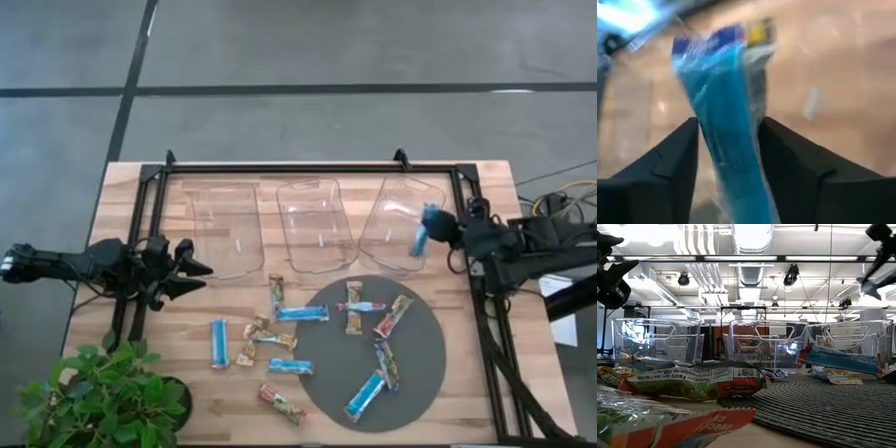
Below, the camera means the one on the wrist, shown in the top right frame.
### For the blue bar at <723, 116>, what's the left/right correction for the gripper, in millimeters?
6 millimeters left

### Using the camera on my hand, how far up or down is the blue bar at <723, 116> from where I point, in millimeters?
14 millimeters up

